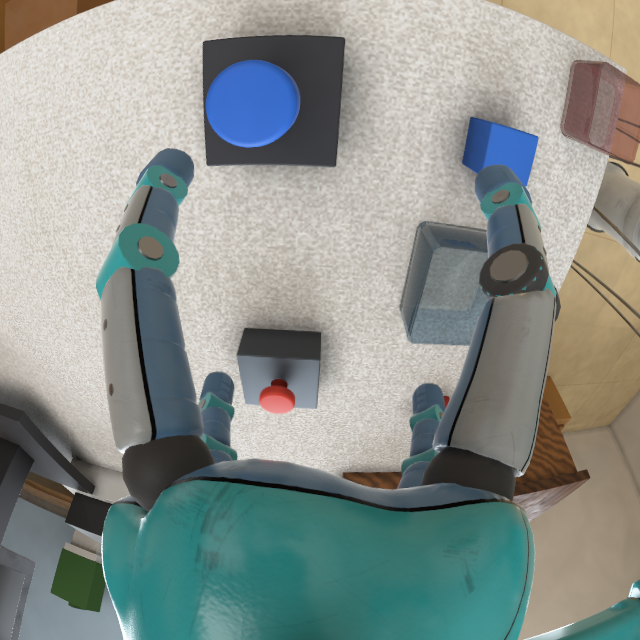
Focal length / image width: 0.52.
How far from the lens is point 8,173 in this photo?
0.266 m

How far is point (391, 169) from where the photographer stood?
291mm

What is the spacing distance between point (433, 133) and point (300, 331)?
0.908ft

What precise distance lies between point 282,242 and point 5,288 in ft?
1.623

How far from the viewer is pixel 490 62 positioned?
213 millimetres

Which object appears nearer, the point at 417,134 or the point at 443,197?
the point at 417,134

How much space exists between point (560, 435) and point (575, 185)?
77.9 cm

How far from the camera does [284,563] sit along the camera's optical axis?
25mm

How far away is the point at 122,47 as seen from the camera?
0.662ft

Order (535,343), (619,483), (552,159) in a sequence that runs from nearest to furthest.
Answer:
(535,343) < (552,159) < (619,483)

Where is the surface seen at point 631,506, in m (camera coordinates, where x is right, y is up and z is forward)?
(2.459, -1.472, 1.481)

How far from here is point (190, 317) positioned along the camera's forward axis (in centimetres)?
41.1

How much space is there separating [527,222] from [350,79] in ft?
0.844

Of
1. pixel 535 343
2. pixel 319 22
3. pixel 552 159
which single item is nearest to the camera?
pixel 535 343

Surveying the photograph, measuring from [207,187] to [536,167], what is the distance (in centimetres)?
34.5

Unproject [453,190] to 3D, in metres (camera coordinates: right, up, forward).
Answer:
(0.135, 0.131, 0.300)

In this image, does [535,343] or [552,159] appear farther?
[552,159]

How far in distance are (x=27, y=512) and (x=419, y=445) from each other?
253.0cm

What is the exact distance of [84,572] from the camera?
3.181ft

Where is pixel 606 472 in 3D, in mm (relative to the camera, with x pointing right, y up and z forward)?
(2313, -1231, 1766)

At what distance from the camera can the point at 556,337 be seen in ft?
4.774

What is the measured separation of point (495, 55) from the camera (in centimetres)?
20.7
